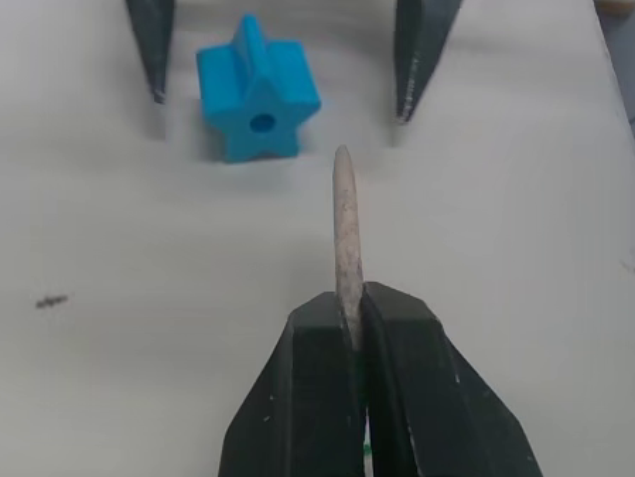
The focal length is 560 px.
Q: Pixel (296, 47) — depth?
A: 172 mm
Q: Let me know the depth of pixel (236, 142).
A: 165 mm
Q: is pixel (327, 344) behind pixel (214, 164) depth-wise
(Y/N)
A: N
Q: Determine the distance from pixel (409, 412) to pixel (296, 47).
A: 134 mm
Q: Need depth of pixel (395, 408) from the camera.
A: 65 mm
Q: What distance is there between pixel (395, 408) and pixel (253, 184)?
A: 115 mm
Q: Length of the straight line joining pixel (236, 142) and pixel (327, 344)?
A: 103 mm
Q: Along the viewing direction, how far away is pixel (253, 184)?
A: 170 mm
